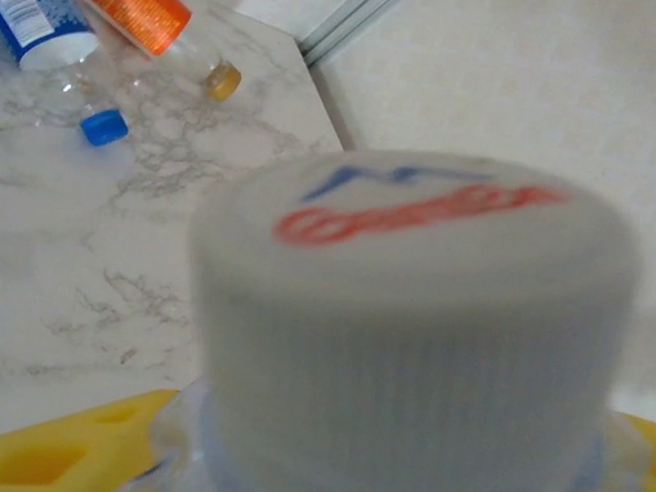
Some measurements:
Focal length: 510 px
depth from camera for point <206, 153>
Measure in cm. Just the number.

49.9

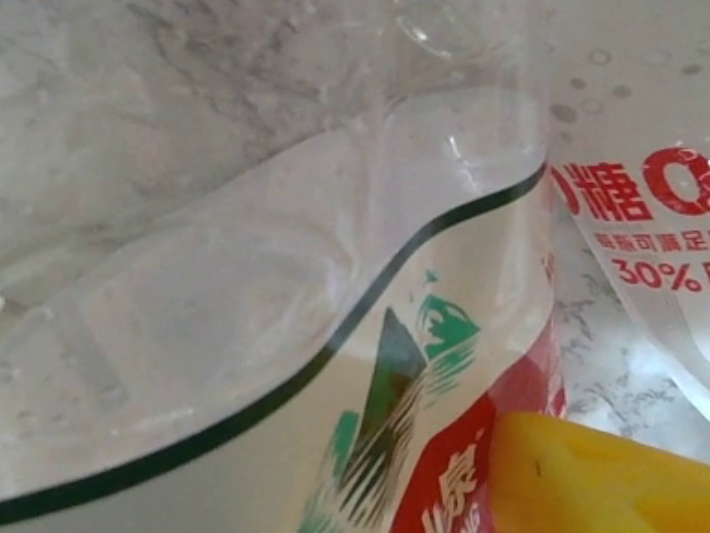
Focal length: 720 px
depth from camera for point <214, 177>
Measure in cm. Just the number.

9.6

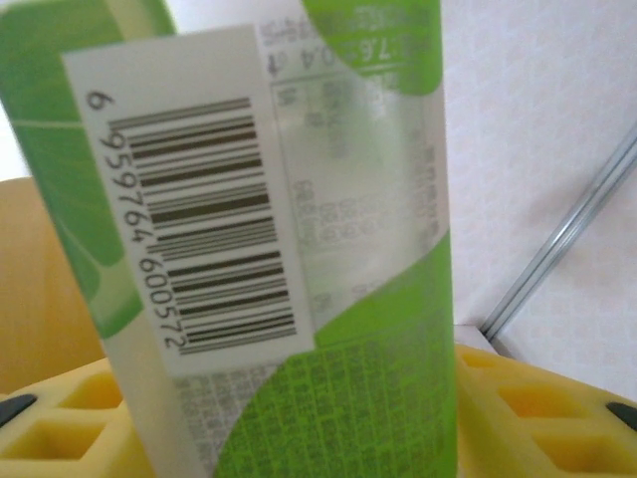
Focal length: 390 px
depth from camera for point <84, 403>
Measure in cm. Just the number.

6.9

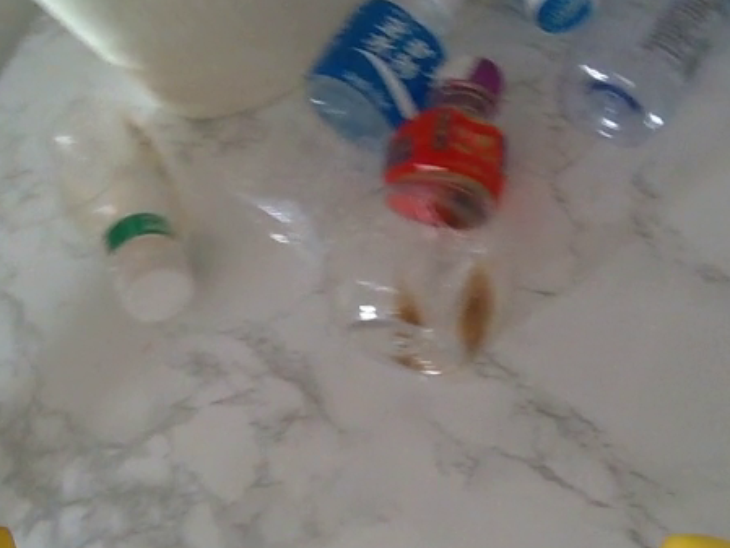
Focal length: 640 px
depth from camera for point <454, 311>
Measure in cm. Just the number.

28.9

